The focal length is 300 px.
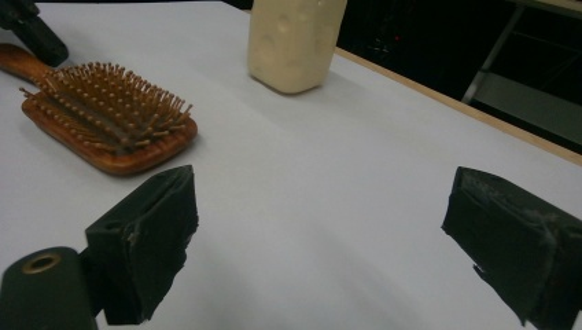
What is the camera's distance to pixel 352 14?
1.729 metres

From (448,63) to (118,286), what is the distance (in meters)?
1.897

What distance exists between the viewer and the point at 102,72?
24.8 centimetres

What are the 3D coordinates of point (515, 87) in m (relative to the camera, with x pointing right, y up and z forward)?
(1.098, 0.377, 1.445)

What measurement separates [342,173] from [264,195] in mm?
75

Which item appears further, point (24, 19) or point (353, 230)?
point (24, 19)

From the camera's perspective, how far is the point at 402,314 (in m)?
0.166

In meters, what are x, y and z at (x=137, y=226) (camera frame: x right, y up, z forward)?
(-0.034, -0.014, 0.065)

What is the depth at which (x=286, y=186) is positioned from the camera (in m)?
0.230

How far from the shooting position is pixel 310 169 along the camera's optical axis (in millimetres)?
252

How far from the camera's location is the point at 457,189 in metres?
0.084

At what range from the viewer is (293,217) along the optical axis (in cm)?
20.7

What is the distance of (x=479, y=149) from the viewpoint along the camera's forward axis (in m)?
0.331

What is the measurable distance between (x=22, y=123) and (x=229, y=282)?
214mm

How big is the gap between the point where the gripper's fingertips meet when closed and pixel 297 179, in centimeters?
12.6

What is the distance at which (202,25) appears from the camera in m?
0.497

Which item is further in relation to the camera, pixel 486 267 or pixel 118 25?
pixel 118 25

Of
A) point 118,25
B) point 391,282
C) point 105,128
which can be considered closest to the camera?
point 391,282

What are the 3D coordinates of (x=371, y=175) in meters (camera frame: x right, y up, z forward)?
(0.070, -0.009, 0.260)

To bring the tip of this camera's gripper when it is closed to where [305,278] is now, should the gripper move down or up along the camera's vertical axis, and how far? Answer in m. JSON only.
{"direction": "down", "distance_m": 0.059}

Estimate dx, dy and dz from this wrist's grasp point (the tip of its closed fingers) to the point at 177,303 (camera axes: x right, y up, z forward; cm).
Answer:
(-6.6, -6.3, 3.7)

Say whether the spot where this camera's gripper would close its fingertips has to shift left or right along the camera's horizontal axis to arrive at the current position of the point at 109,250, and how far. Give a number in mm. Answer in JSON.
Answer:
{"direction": "left", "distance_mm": 47}

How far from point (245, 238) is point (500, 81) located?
173.9 centimetres

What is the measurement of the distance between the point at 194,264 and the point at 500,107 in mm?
1804

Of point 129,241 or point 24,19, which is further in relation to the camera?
point 24,19

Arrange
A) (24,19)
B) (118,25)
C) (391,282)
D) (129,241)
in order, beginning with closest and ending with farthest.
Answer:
(129,241) < (391,282) < (24,19) < (118,25)

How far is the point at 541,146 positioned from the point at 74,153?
50.6 cm
